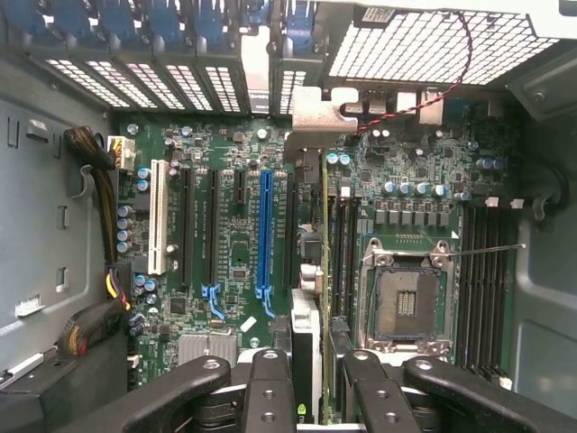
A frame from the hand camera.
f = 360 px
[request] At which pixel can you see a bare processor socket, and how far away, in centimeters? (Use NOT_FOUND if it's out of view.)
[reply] (403, 302), 28.5 centimetres
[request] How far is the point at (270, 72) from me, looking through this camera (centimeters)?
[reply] 18.8 centimetres
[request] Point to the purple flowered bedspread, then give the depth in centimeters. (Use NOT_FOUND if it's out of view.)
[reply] NOT_FOUND
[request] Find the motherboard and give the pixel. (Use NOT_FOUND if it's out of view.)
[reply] (225, 271)
